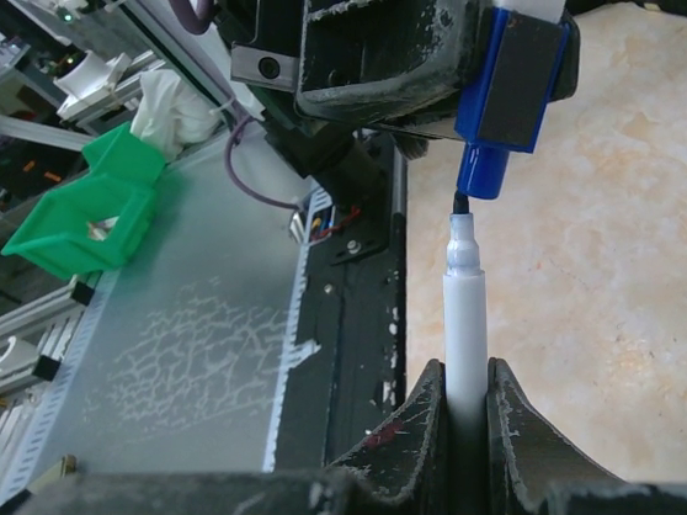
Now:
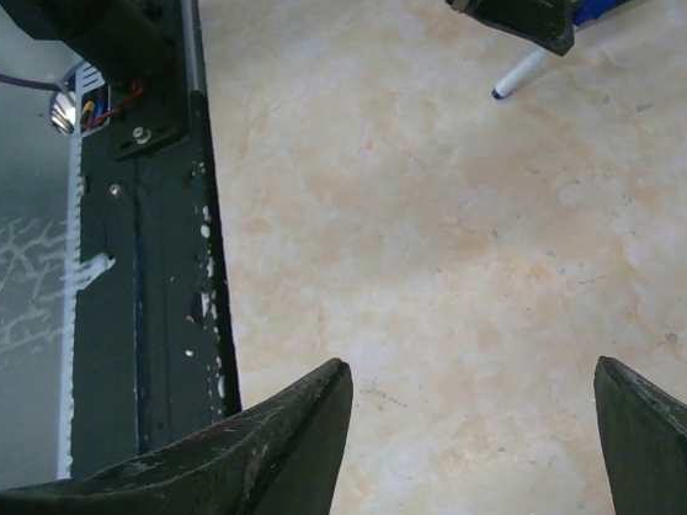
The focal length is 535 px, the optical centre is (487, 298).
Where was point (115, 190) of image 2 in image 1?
[328, 289]
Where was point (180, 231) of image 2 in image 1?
[373, 326]
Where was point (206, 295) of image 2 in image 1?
[387, 383]
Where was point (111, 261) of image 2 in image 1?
[317, 347]
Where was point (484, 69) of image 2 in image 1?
[647, 204]
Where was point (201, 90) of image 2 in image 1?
[402, 212]
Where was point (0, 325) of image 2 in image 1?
[231, 390]
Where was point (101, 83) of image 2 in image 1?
[328, 204]
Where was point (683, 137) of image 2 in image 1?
out of view
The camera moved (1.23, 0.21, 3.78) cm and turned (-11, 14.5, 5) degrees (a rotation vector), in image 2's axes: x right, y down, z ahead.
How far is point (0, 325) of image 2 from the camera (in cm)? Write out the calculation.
Match in image 1: (231, 390)
Lens distortion: too large to triangulate
Depth by eye: about 41.0 cm
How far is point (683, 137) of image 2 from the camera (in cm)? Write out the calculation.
Match in image 1: out of view, so can't triangulate
Depth by eye: about 32.9 cm
